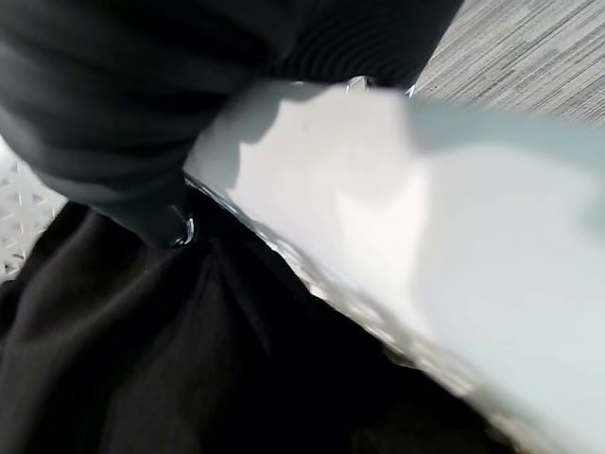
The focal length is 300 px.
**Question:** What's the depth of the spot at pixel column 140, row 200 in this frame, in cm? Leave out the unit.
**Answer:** 7.0

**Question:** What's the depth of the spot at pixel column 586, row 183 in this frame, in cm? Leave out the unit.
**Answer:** 4.2

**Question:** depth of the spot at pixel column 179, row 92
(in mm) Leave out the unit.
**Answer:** 50

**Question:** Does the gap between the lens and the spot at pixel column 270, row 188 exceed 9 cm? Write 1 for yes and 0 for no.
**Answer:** 0

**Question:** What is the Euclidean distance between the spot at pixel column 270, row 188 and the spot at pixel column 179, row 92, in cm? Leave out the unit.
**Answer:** 2.5

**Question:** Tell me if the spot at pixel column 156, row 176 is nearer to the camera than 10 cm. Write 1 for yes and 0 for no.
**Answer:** 1

